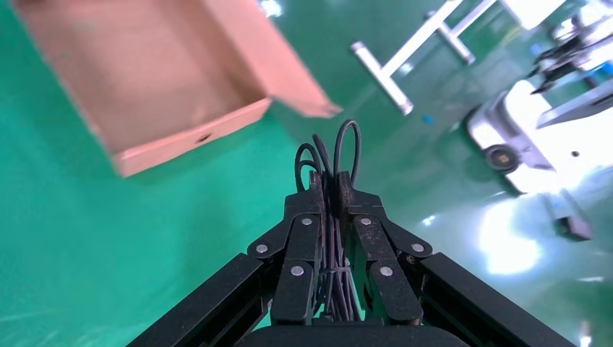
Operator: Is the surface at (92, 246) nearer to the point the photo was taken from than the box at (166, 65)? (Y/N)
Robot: Y
